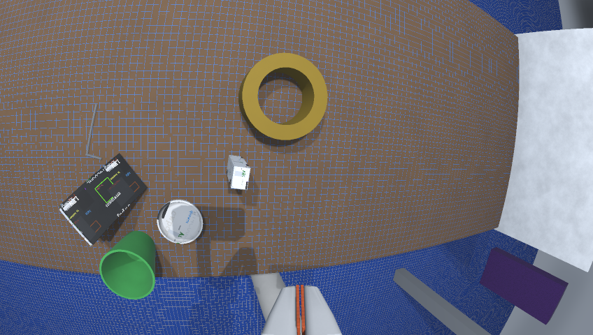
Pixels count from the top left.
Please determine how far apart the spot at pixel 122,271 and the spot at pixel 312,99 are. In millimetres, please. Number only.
371
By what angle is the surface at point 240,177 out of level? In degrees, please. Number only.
0
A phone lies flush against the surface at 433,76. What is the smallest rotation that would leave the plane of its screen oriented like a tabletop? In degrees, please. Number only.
0
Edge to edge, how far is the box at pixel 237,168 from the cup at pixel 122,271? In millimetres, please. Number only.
147
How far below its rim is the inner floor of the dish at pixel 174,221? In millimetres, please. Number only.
12
